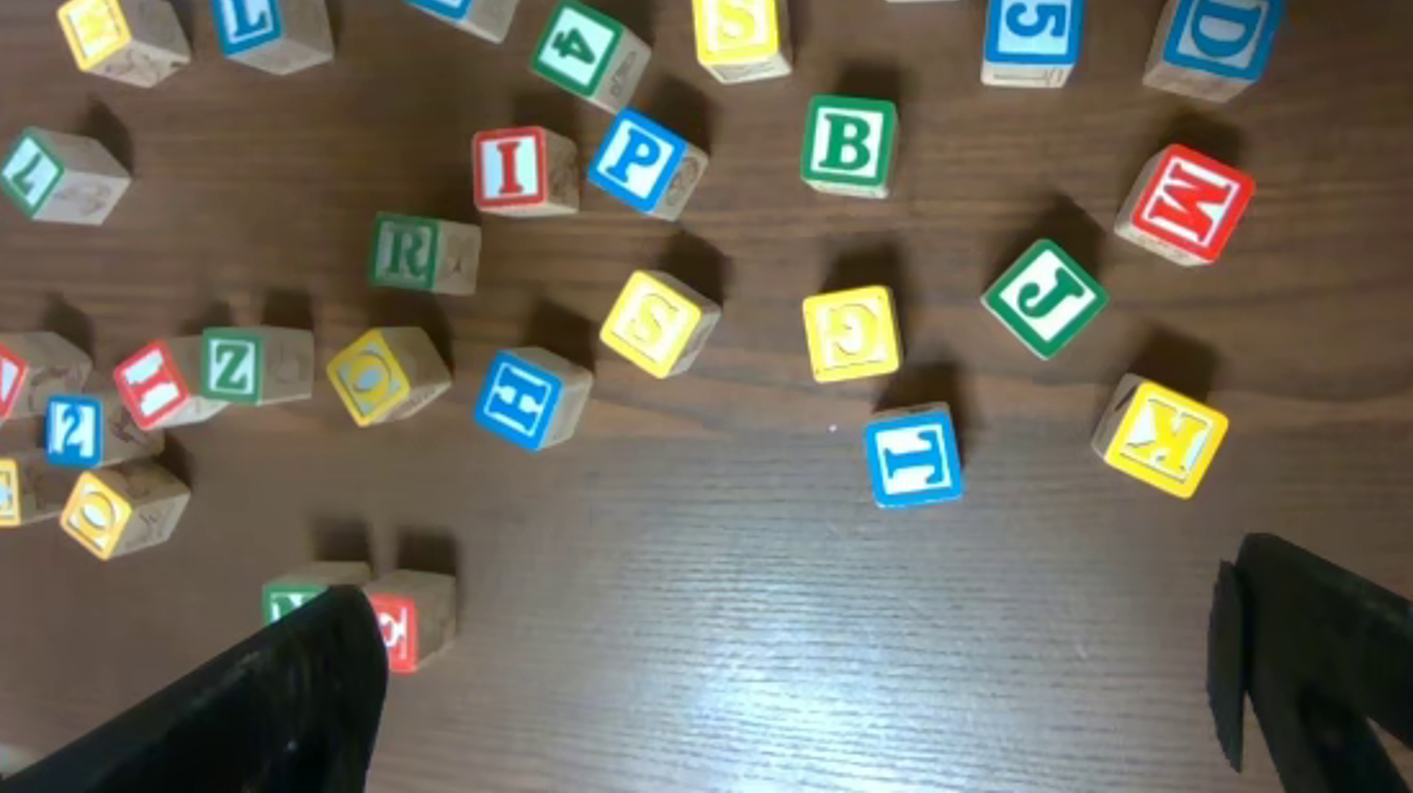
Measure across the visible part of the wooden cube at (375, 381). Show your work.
Actual size ≈ 4.0 cm
Endpoints: (344, 403), (431, 345)
Apparent size = √((431 − 344)² + (403 − 345)²) = 105 px
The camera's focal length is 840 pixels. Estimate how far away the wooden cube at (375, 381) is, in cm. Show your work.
Depth = focal length × actual size ÷ apparent size = 840 × 4.0 ÷ 105 = 32.0 cm
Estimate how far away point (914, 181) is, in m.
0.315
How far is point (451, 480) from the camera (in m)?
0.359
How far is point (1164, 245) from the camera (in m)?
0.275
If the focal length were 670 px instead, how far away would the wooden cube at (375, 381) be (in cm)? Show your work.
Depth = focal length × actual size ÷ apparent size = 670 × 4.0 ÷ 105 = 25.5 cm
